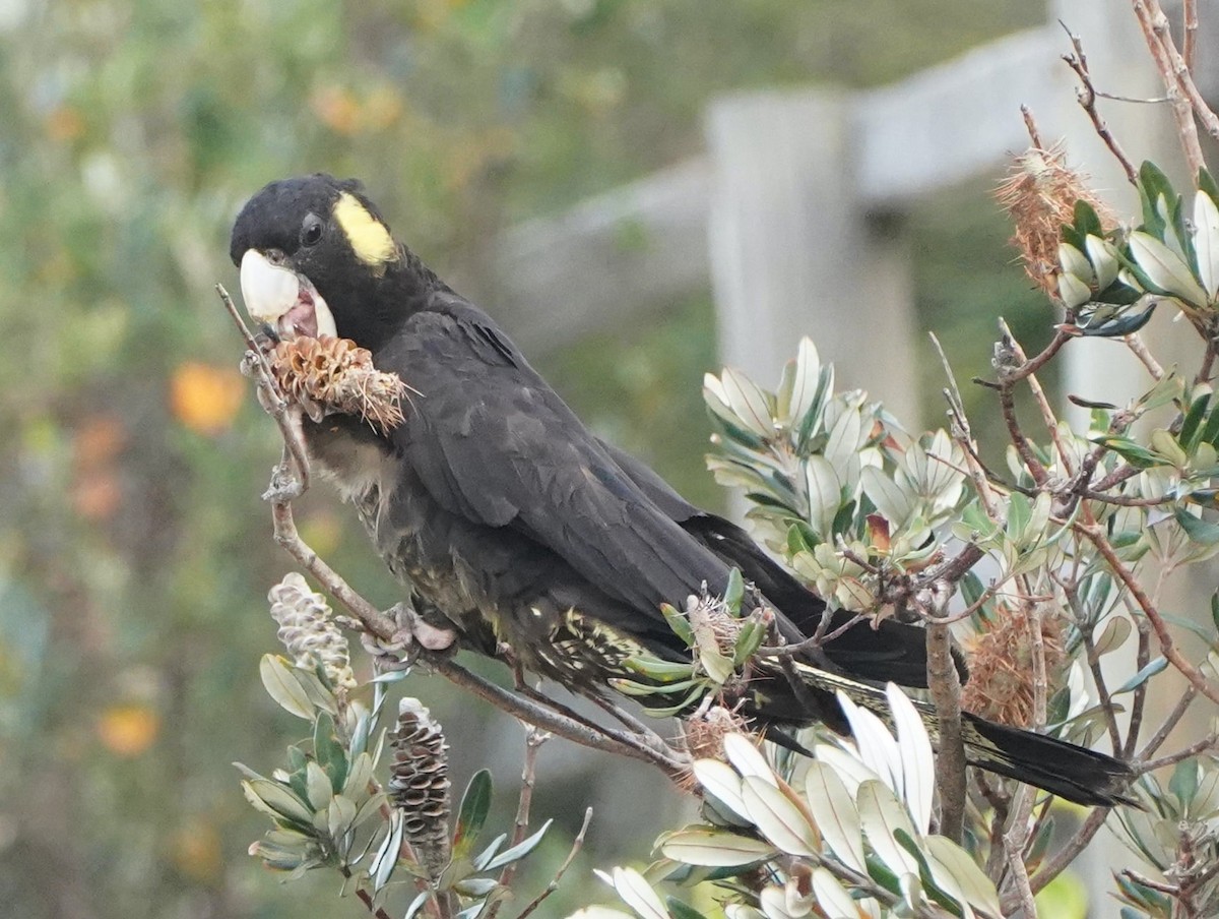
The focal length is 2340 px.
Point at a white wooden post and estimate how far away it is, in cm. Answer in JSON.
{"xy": [805, 247], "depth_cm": 194.0}
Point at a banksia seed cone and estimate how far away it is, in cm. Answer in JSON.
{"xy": [422, 784], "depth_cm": 128.3}
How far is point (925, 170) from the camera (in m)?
1.85
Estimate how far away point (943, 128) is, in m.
1.83
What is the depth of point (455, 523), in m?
1.57
